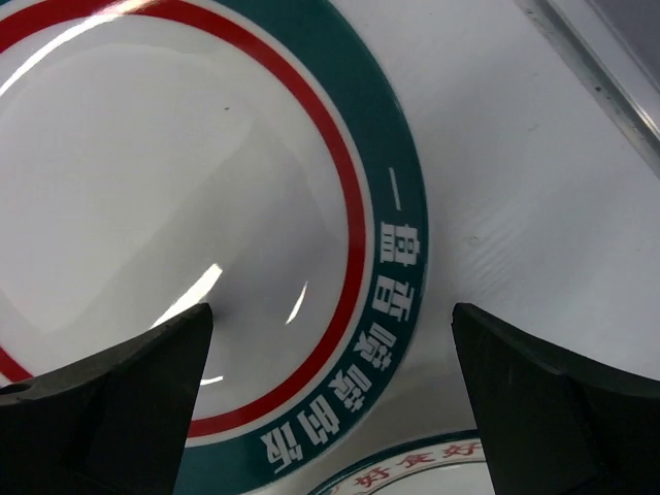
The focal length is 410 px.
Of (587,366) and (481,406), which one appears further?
(481,406)

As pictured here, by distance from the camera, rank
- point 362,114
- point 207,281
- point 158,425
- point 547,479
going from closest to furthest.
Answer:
1. point 547,479
2. point 158,425
3. point 362,114
4. point 207,281

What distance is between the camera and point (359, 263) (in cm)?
14.9

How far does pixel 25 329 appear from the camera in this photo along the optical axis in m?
0.16

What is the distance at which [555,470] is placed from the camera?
0.267ft

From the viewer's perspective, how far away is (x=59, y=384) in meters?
0.08

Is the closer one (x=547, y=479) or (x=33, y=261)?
(x=547, y=479)

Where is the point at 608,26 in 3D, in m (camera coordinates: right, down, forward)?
(0.095, -0.078, 0.140)

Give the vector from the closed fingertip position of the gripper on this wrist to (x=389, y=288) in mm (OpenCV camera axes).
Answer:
(22, -9, 0)

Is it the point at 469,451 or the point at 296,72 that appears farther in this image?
the point at 469,451

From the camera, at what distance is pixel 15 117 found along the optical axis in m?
0.15

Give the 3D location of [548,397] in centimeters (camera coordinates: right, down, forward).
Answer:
(4.4, 3.1, 8.4)

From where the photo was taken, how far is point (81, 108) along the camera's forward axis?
146 mm

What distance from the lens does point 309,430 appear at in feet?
0.53

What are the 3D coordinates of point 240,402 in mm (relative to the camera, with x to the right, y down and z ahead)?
(-39, 63, 166)

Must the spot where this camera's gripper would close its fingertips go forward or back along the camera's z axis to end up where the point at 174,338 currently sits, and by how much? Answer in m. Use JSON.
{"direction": "back", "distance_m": 0.033}

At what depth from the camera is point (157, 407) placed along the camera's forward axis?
0.341 feet

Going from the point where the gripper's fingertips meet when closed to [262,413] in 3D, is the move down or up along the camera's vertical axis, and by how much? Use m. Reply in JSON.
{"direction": "down", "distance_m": 0.043}

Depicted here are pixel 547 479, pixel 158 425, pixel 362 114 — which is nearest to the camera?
pixel 547 479

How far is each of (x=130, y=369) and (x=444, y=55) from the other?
0.14 meters

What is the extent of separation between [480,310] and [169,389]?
3.83 inches

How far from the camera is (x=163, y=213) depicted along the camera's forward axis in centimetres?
15.2

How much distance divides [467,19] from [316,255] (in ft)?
0.32

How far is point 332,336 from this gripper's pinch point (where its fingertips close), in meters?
0.01

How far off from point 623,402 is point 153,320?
0.15 metres

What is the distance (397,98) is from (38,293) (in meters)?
0.16

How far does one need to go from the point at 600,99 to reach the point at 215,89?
0.456 feet
